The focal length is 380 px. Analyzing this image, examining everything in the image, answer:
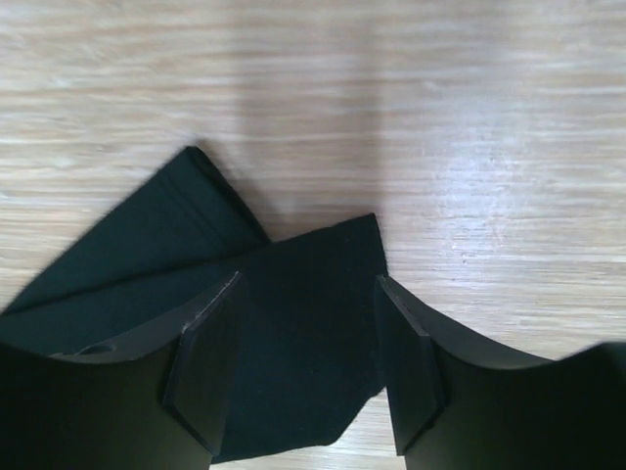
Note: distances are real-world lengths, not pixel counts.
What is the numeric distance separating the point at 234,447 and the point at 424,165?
18.3cm

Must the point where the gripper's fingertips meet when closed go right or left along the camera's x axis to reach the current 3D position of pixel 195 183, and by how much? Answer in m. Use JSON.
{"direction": "left", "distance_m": 0.050}

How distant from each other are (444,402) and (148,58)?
16.3 centimetres

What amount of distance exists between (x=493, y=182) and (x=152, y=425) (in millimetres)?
150

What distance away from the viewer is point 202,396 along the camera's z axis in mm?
91

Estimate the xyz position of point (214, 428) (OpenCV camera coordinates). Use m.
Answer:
(-0.027, 0.052, 0.103)

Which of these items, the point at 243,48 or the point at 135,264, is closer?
the point at 243,48

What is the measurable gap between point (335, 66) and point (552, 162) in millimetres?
96

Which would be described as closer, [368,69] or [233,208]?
[368,69]

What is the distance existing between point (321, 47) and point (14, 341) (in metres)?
0.23

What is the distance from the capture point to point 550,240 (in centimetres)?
16.6

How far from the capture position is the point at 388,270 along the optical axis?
0.18 meters

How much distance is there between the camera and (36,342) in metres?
0.21

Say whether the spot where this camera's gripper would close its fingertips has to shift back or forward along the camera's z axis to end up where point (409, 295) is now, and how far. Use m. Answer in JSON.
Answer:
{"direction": "back", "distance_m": 0.034}

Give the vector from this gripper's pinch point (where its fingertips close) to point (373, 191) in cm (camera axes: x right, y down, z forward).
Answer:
(2.8, -3.7, 1.7)

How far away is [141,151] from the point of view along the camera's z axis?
17.2 centimetres

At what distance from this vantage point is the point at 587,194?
0.515ft

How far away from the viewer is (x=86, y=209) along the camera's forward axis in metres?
0.19

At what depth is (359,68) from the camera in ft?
0.49

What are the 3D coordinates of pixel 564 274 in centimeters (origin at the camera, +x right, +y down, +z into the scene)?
(11.3, 1.8, 17.1)

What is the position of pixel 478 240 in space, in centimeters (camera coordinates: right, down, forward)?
(7.3, 0.3, 17.0)

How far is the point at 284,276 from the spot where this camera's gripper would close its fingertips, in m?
0.03

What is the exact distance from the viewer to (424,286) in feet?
0.60

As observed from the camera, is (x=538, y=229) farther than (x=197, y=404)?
Yes

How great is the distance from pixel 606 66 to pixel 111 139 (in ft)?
0.66

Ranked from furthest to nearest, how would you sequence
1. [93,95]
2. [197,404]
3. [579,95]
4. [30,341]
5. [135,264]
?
[30,341] > [135,264] > [93,95] > [579,95] > [197,404]

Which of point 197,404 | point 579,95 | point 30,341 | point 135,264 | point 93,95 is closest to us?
point 197,404
